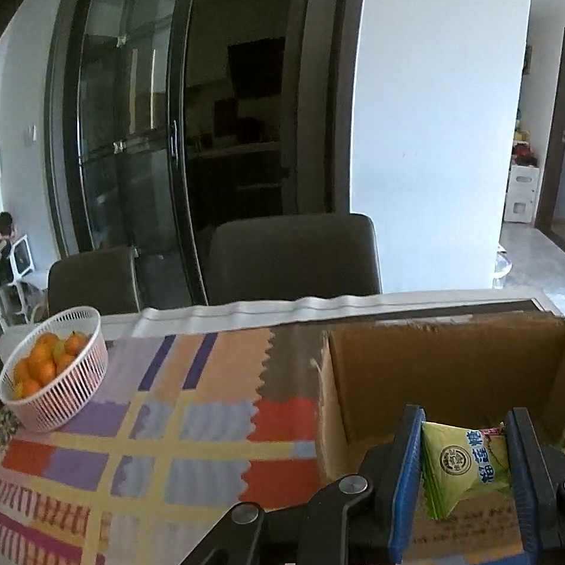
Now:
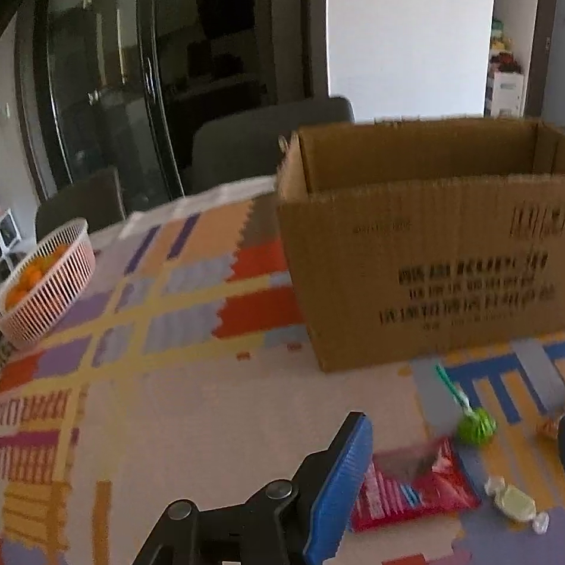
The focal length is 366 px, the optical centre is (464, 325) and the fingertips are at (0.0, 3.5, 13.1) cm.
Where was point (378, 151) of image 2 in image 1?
[413, 354]
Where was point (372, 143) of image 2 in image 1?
[404, 348]
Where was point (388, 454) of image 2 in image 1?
out of view
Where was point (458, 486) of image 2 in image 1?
out of view
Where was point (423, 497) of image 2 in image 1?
out of view
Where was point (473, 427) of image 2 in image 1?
out of view
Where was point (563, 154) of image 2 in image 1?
out of view
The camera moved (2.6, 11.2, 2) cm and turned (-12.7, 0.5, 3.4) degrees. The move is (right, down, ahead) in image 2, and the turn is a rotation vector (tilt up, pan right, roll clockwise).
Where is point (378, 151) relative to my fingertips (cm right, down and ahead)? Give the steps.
In image 1: (413, 354)
Lens distortion: too large to triangulate
Estimated depth ≈ 29.1 cm
Right of the camera ≈ -7.6 cm
Down from the camera ≈ -15.4 cm
From the fingertips = (right, down, depth) − fingertips = (-7.6, -15.4, 29.1) − (0.0, 3.5, 13.1) = (-7.6, -18.9, 16.0) cm
If I closed now, would that point be between the fingertips? no
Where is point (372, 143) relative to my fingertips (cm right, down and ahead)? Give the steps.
In image 1: (404, 348)
Lens distortion: too large to triangulate
Estimated depth ≈ 28.4 cm
Right of the camera ≈ -8.1 cm
Down from the camera ≈ -15.9 cm
From the fingertips = (right, down, depth) − fingertips = (-8.1, -15.9, 28.4) − (0.0, 3.5, 13.1) = (-8.1, -19.4, 15.3) cm
If I closed now, would that point be between the fingertips? no
